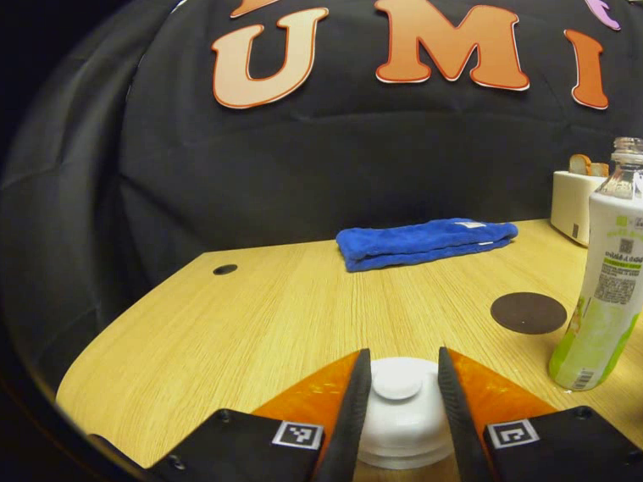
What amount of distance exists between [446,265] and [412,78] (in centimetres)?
47.7

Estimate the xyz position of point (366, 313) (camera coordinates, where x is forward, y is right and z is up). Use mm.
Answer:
(351, 57, -112)

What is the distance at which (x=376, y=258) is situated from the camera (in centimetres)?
49.1

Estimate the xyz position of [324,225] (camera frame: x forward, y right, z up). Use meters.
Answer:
(0.671, 0.007, 0.042)

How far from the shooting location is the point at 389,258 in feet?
1.593

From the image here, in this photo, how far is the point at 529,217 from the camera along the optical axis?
553mm

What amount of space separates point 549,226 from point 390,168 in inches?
17.52

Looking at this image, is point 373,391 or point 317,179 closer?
point 373,391

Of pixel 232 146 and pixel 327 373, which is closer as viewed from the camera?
pixel 327 373

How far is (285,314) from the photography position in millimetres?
381

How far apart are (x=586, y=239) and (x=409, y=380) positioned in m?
0.508

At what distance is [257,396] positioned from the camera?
0.738ft

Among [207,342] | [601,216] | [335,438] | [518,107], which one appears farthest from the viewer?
[518,107]

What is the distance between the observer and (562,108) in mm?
401

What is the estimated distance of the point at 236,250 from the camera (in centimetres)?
73.3

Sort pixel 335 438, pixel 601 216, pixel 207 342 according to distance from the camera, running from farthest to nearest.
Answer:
1. pixel 207 342
2. pixel 601 216
3. pixel 335 438

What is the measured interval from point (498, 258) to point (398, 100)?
1.460 feet

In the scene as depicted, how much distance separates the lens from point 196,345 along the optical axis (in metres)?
0.320

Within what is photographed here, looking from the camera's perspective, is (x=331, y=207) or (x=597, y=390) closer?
(x=597, y=390)

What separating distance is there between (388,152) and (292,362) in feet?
1.684

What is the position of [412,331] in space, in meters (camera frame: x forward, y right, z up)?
(0.291, 0.103, -0.124)

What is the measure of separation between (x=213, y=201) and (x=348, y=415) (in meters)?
0.705

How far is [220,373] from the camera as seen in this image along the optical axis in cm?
26.4
